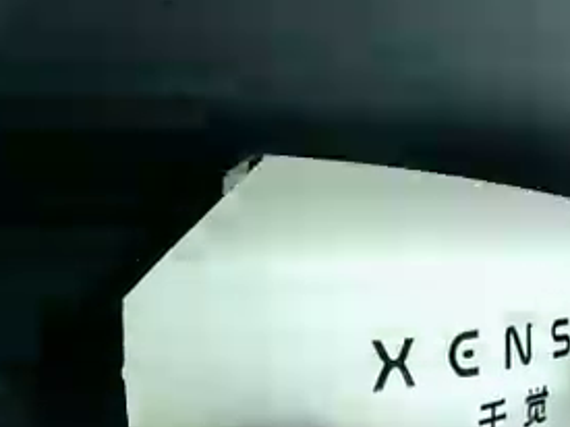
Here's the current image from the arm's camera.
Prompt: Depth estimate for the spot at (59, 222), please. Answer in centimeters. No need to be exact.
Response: Estimated at 14 cm.

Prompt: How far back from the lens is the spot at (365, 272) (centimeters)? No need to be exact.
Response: That's 11 cm.

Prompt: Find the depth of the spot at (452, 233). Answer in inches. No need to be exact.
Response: 5 in or so.

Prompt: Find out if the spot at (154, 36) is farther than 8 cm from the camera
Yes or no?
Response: Yes.

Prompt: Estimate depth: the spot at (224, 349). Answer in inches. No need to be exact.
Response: 4 in or so.

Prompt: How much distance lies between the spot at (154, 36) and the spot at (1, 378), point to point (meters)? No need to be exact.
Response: About 0.14 m apart.

